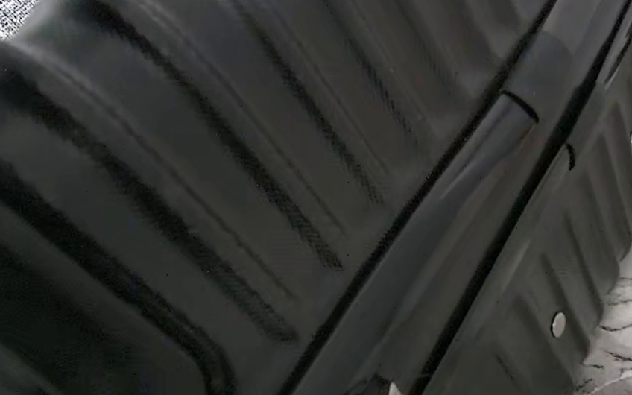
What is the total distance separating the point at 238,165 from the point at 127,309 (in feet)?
0.106

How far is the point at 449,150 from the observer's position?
0.136m

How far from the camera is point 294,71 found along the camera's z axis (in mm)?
112

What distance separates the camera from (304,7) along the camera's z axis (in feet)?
0.376

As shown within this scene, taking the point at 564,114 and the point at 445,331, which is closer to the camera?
the point at 445,331

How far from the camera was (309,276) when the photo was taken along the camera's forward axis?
0.368 feet

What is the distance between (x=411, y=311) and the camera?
124 mm

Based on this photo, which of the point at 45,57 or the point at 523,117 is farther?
the point at 523,117

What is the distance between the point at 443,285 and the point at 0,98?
9.8cm

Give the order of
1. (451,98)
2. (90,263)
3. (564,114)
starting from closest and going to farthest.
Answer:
(90,263) → (451,98) → (564,114)

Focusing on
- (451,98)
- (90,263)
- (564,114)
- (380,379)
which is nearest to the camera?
(90,263)

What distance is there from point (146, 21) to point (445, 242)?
8.0cm

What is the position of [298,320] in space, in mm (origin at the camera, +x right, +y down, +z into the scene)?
(-3, 25, 110)

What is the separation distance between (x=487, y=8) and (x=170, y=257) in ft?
0.363

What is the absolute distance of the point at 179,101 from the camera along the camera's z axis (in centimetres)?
10.2

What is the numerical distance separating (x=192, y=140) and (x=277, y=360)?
4.4 centimetres

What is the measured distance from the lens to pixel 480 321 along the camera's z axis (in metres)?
0.142

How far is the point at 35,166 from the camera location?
0.307ft

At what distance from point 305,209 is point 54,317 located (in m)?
0.048

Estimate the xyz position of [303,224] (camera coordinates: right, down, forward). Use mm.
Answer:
(-2, 6, 113)

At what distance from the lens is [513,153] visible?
0.479 ft

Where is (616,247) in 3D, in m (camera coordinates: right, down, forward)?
(0.145, 0.021, 0.218)

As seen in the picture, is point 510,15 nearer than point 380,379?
No
